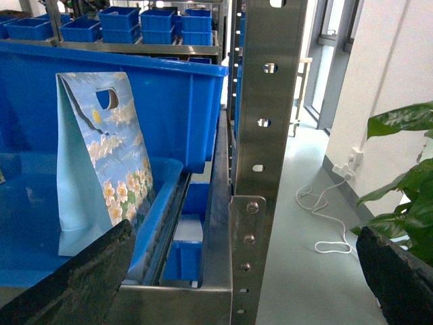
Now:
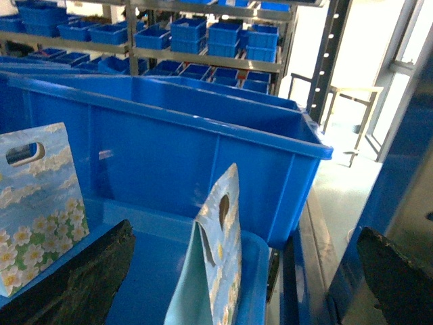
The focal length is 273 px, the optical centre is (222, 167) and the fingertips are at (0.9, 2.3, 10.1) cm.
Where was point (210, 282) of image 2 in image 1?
[85, 136]
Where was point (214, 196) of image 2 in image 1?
[89, 77]
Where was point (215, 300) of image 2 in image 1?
[100, 161]
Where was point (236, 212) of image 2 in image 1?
[133, 117]
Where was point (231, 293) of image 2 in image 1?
[133, 181]
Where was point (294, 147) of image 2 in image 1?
[190, 68]
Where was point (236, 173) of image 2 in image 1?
[126, 79]
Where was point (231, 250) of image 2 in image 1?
[130, 145]
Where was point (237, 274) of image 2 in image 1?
[142, 172]
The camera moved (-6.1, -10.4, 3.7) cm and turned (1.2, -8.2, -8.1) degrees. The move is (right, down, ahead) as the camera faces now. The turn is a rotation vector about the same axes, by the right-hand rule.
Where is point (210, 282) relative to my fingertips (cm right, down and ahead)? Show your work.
In image 1: (85, 136)
Lens distortion: small
Corrected for the turn = (85, 136) rotated by (-1.2, 8.2, 8.1) degrees = (136, 128)
Shift in y = 128 − 282 = -154 px
Pixels from centre = 128 − 167 = -39 px
Depth = (focal length × move down − pixels from centre × move ahead) ÷ shift = (273 × (-10.4) − (-39) × 3.7) ÷ (-154) = (-2839.2 − (-144.3)) ÷ (-154) = -2694.9 ÷ (-154) = 17.5 cm
Right of the camera = (x − centre x) × depth ÷ focal length = (210 − 222) × 17.5 ÷ 273 = -0.8 cm
Down from the camera = (y − centre y) × depth ÷ focal length = (282 − 167) × 17.5 ÷ 273 = 7.4 cm
From the fingertips = (right, down, depth) − fingertips = (-0.8, 7.4, 17.5) − (0.9, 2.3, 10.1) = (-1.7, 5.1, 7.4) cm
If I closed now, would that point be between the fingertips? no
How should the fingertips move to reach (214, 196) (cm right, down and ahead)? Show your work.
In image 1: (89, 77)
Lens distortion: small
Corrected for the turn = (89, 77) rotated by (-1.2, 8.2, 8.1) degrees = (148, 74)
Shift in y = 74 − 196 = -122 px
Pixels from centre = 74 − 167 = -93 px
Depth = (focal length × move down − pixels from centre × move ahead) ÷ shift = (273 × (-10.4) − (-93) × 3.7) ÷ (-122) = (-2839.2 − (-344.1)) ÷ (-122) = -2495.1 ÷ (-122) = 20.5 cm
Right of the camera = (x − centre x) × depth ÷ focal length = (214 − 222) × 20.5 ÷ 273 = -0.6 cm
Down from the camera = (y − centre y) × depth ÷ focal length = (196 − 167) × 20.5 ÷ 273 = 2.2 cm
From the fingertips = (right, down, depth) − fingertips = (-0.6, 2.2, 20.5) − (0.9, 2.3, 10.1) = (-1.5, -0.1, 10.4) cm
If I closed now, would that point be between the fingertips? no
